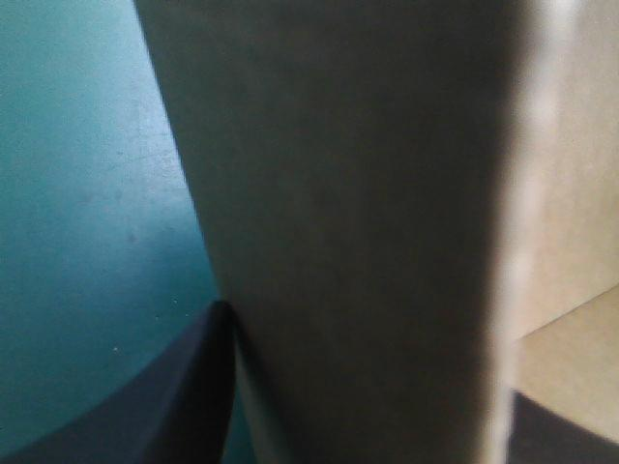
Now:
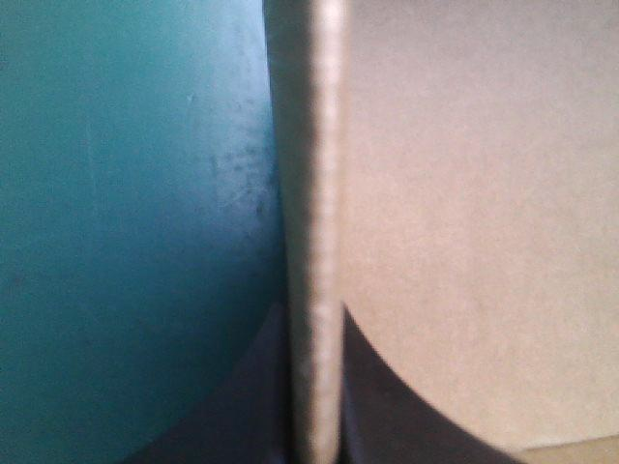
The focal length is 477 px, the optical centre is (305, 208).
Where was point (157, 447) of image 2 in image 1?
on the gripper
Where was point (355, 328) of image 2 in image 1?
on the gripper
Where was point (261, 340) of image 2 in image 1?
on the gripper
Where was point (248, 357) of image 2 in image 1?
on the gripper
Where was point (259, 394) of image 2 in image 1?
on the gripper
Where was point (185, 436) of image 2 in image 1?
on the gripper
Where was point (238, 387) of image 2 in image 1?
on the gripper
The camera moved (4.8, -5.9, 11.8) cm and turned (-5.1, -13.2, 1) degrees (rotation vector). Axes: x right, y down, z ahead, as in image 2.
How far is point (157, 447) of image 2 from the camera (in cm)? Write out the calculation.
Same point in image 1: it moves with the camera, so can't triangulate
Estimated depth ~ 6.2 cm
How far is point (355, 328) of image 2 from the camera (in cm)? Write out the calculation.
Same point in image 1: it moves with the camera, so can't triangulate
Estimated depth ~ 10.0 cm
